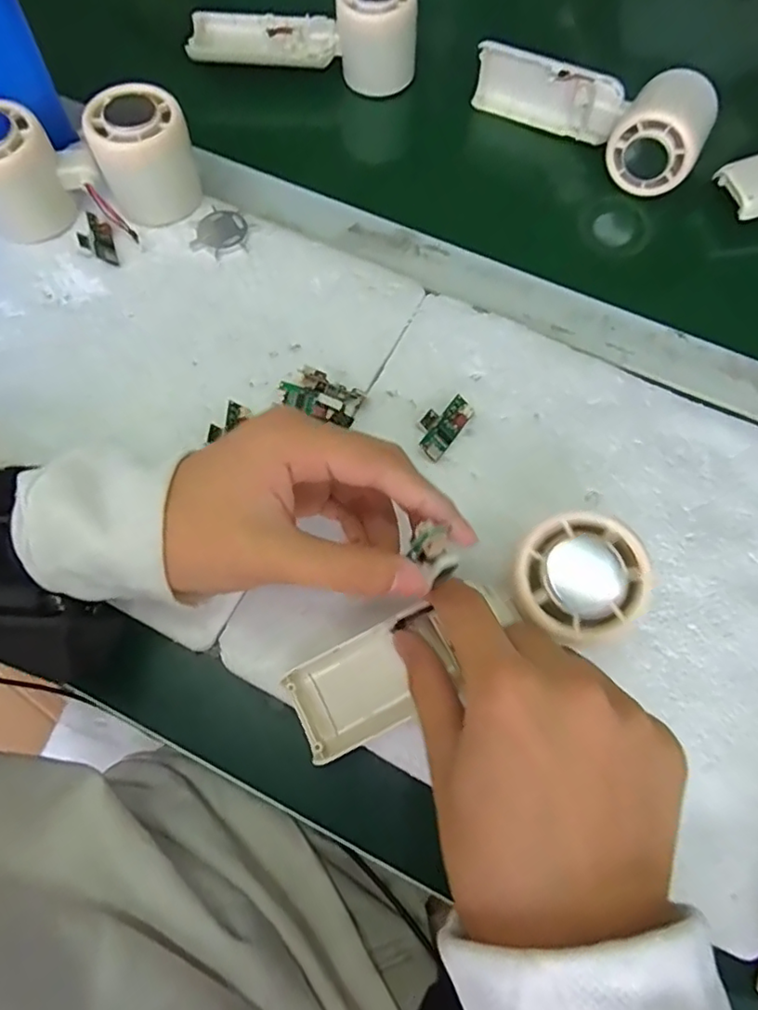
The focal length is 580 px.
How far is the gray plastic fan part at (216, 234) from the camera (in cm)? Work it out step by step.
Edges: (190, 243), (245, 243)
Actual size: about 3.5 cm
Size in the image = 245 - 190 = 55 px
Depth = focal length * actual size / size in the image = 580 * 3.5 / 55 = 36.9 cm
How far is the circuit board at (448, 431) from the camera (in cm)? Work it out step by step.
Edges: (463, 397), (422, 450)
Actual size: about 3.7 cm
Size in the image = sqrt((463 - 422)^2 + (450 - 397)^2) = 67 px
Depth = focal length * actual size / size in the image = 580 * 3.7 / 67 = 32.0 cm
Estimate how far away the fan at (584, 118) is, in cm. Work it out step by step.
Edges: (471, 99), (710, 133)
Actual size: about 16.7 cm
Size in the image = sqrt((710 - 471)^2 + (133 - 99)^2) = 241 px
Depth = focal length * actual size / size in the image = 580 * 16.7 / 241 = 40.2 cm
